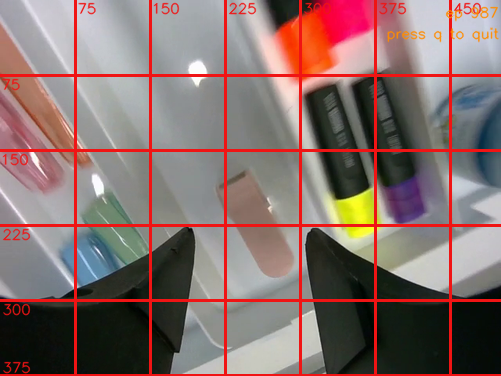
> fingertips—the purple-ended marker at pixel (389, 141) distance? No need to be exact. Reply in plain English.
I'd put it at 12 centimetres.
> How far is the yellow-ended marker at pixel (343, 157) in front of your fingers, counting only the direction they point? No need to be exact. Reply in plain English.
It's 6 centimetres.
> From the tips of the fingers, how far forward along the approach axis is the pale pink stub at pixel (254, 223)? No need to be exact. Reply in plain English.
Still 2 centimetres.
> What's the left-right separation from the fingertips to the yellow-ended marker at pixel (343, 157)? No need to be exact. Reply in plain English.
It comes to 6 centimetres right.
